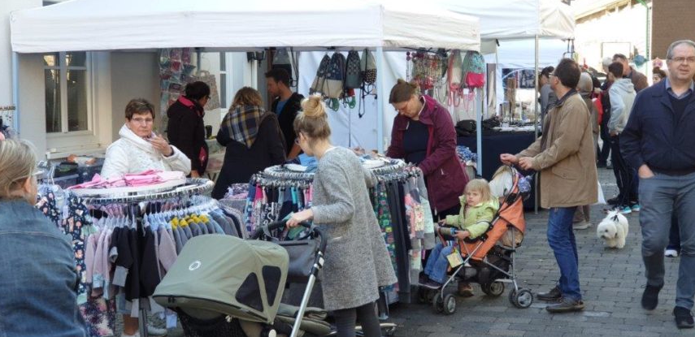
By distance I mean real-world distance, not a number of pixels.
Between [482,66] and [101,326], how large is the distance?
5.84m

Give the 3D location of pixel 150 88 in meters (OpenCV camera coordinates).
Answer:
(-2.18, -0.88, 10.36)

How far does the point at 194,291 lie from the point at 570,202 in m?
3.60

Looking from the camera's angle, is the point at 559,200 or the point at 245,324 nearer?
the point at 245,324

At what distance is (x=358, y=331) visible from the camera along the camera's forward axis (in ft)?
19.4

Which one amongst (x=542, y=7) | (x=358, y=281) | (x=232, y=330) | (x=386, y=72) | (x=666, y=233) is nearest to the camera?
(x=232, y=330)

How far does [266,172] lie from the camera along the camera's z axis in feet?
21.0

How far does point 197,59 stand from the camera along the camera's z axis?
10365 millimetres

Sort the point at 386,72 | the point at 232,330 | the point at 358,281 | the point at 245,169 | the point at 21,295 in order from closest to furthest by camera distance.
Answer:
1. the point at 21,295
2. the point at 232,330
3. the point at 358,281
4. the point at 245,169
5. the point at 386,72

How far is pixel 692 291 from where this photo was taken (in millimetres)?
6643

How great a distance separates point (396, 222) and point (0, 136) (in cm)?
266

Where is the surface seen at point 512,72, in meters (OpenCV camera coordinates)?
(3.77, -2.19, 21.38)

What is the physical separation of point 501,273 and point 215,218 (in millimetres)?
2726

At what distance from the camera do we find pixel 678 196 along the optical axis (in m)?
6.53

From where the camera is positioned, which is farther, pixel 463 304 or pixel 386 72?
pixel 386 72

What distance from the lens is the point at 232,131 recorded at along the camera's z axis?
27.4ft

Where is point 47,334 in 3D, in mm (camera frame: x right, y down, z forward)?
(-925, 511, 2884)

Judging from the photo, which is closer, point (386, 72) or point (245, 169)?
point (245, 169)

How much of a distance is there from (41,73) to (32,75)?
12 cm

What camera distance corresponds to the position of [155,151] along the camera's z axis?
6.58 meters

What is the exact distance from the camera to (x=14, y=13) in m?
8.00

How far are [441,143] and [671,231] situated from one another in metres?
3.08

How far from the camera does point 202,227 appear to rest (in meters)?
5.44
